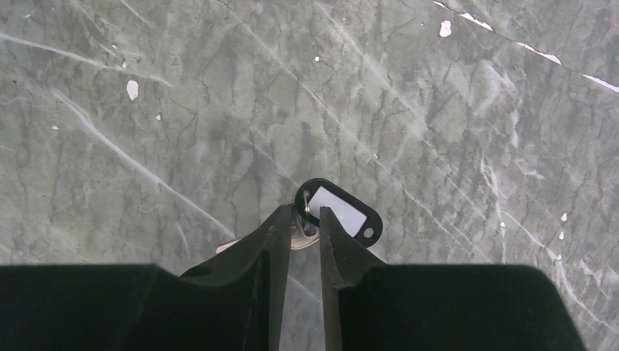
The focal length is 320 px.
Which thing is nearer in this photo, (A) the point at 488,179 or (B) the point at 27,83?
(B) the point at 27,83

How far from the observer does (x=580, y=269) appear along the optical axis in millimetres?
181

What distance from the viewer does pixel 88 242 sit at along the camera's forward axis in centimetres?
15.1

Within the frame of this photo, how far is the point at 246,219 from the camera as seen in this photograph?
15.6cm

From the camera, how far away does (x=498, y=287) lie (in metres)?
0.032

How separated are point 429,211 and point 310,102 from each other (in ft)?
0.271

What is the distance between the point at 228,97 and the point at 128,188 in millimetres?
63

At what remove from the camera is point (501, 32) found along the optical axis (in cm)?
14.7

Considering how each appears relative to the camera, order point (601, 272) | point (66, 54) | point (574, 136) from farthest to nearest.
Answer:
point (601, 272)
point (574, 136)
point (66, 54)

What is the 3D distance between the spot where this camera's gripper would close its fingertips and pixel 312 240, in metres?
0.020

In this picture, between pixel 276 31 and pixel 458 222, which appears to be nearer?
pixel 276 31

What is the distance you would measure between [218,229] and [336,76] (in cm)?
9.3

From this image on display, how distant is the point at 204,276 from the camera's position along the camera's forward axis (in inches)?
2.77

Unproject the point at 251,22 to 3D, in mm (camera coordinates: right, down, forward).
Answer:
(-28, -65, 136)

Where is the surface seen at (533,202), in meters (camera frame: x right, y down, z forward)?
(0.117, 0.015, 0.168)

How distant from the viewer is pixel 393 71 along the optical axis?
0.146m

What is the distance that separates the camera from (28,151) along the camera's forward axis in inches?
5.47

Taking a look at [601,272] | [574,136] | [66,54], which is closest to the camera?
[66,54]

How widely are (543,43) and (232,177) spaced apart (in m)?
0.162

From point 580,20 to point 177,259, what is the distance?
226 mm

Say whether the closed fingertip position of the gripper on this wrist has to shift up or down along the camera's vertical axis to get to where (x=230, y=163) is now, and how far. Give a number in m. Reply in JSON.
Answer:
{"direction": "up", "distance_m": 0.024}

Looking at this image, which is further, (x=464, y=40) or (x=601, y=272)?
(x=601, y=272)

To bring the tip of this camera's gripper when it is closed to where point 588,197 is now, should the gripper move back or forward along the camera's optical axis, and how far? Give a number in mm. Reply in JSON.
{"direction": "forward", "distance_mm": 22}

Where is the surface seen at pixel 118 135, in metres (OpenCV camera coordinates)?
(-0.088, -0.017, 0.141)

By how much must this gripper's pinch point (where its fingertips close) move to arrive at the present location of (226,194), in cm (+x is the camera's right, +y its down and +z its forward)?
(-3.7, -0.9, 0.3)

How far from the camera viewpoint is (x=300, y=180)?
15.4cm

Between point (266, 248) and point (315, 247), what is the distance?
74 mm
